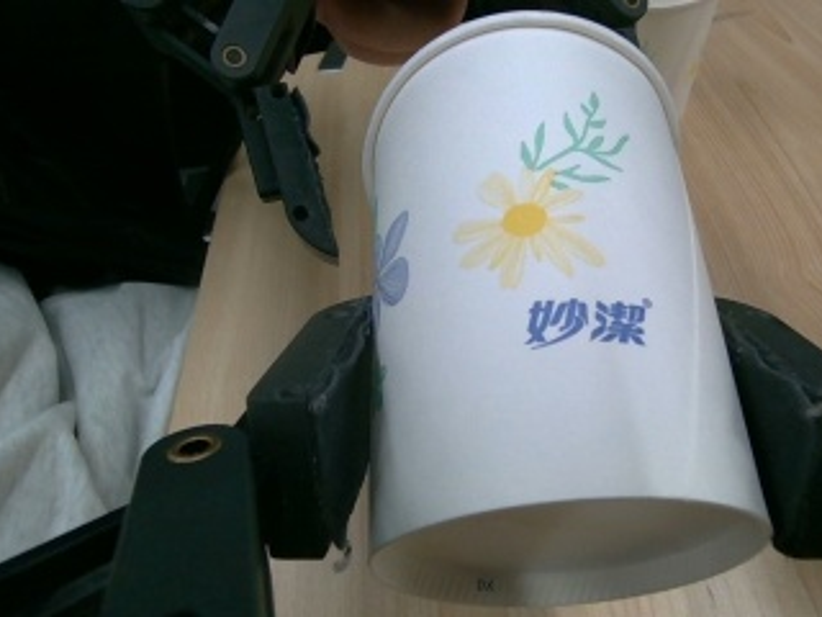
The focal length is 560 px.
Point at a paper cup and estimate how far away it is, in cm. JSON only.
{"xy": [566, 494], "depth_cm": 6.1}
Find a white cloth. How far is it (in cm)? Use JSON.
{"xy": [62, 366], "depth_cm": 27.7}
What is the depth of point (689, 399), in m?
0.070
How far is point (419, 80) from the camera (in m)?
0.098
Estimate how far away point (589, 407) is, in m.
0.065
